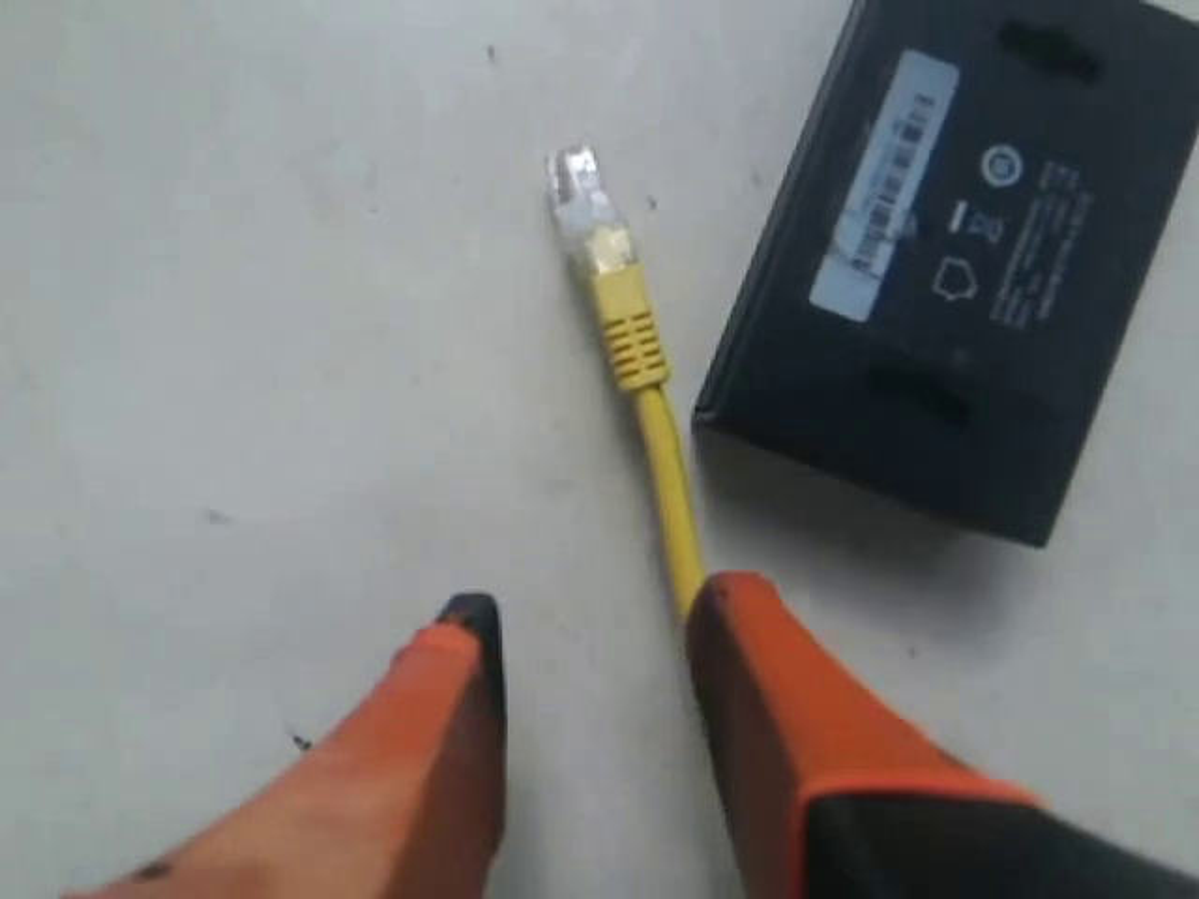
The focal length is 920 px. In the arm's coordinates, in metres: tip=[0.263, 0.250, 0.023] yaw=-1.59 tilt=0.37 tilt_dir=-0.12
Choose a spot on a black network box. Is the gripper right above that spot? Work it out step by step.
Black network box: pixel (956, 253)
Spot straight below the gripper: (593, 611)
Gap right in the image ≈ 0.052 m
Gap up in the image ≈ 0.060 m
Image right, in the arm's axes = (cos(yaw), sin(yaw)) = (cos(-1.59), sin(-1.59)) = (-0.019, -1.000)
Image up, in the arm's axes = (-sin(yaw), cos(yaw)) = (1.000, -0.019)
Move = gap right · image right + gap up · image up = 0.052 · (-0.019, -1.000) + 0.060 · (1.000, -0.019) = (0.059, -0.053) m
New position = tip + move = (0.263, 0.250) + (0.059, -0.053) = (0.322, 0.197) m
Distance to move = √(0.059² + (-0.053)²) = 0.079 m
Lined up (within 0.02 m)? 0.079 ≥ 0.02, so no
